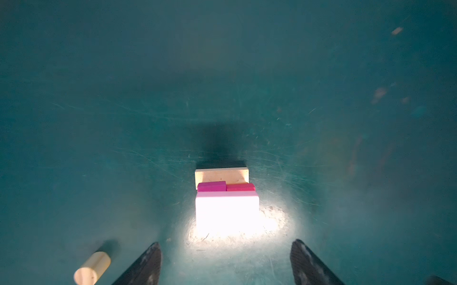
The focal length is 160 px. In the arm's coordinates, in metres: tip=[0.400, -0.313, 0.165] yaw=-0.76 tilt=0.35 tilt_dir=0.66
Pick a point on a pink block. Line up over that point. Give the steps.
Pink block: at (218, 186)
Spot straight below the gripper: (220, 203)
Error right in the image: about -0.002 m
Error up in the image: about 0.011 m
Image right, in the arm's axes = (cos(yaw), sin(yaw)) = (cos(-0.76), sin(-0.76)) = (0.725, -0.689)
Image up, in the arm's axes = (-sin(yaw), cos(yaw)) = (0.689, 0.725)
Move = error right * image right + error up * image up = -0.002 * (0.725, -0.689) + 0.011 * (0.689, 0.725) = (0.006, 0.009) m
Goal = tip + move = (0.400, -0.313) + (0.006, 0.009) = (0.406, -0.304) m
Length of the move = sqrt(0.006^2 + 0.009^2) = 0.011 m
Lined up already (within 0.02 m)? 0.011 < 0.02, so yes
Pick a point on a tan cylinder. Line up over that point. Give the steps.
Tan cylinder: at (91, 270)
Spot straight below the gripper: (220, 203)
Error right in the image: about -0.180 m
Error up in the image: about -0.112 m
Image right, in the arm's axes = (cos(yaw), sin(yaw)) = (cos(-0.76), sin(-0.76)) = (0.725, -0.689)
Image up, in the arm's axes = (-sin(yaw), cos(yaw)) = (0.689, 0.725)
Move = error right * image right + error up * image up = -0.180 * (0.725, -0.689) + (-0.112) * (0.689, 0.725) = (-0.208, 0.043) m
Goal = tip + move = (0.400, -0.313) + (-0.208, 0.043) = (0.192, -0.270) m
Length of the move = sqrt((-0.208)^2 + 0.043^2) = 0.212 m
Lined up already (within 0.02 m)? 0.212 >= 0.02, so no
